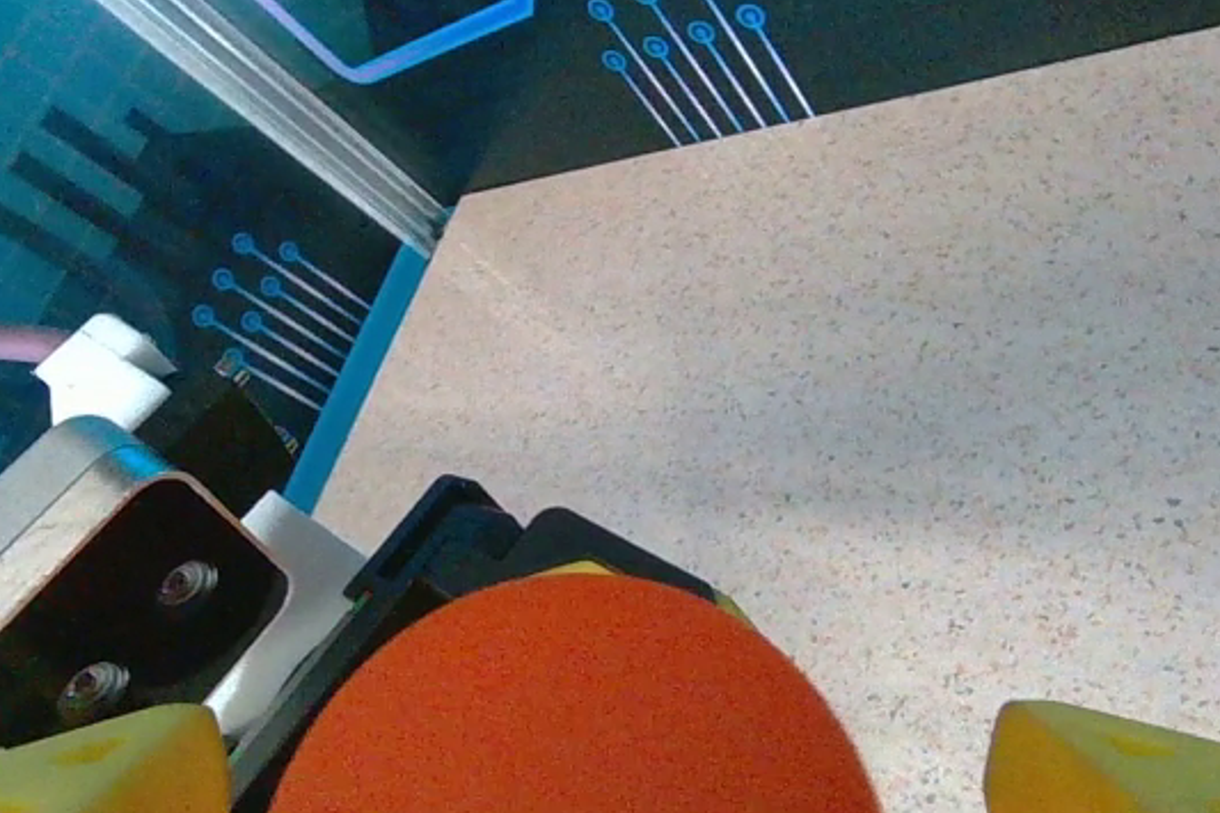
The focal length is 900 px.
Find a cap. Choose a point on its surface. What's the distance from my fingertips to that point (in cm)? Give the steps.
Where the fingertips would meet: at (604, 749), depth ≈ 9.3 cm
Cap: at (543, 775), depth ≈ 6.5 cm
Forward = object depth − fingertip depth = 6.5 − 9.3 = -2.8 cm
Right of the fingertips ≈ -0.5 cm
Down from the fingertips ≈ -0.9 cm
Straight-line distance = √(forward² + right² + down²) = √((-2.8)² + (-0.5)² + (-0.9)²) = 3.0 cm
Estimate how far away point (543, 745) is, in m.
0.07
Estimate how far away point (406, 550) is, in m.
0.18
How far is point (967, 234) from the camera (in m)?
0.47
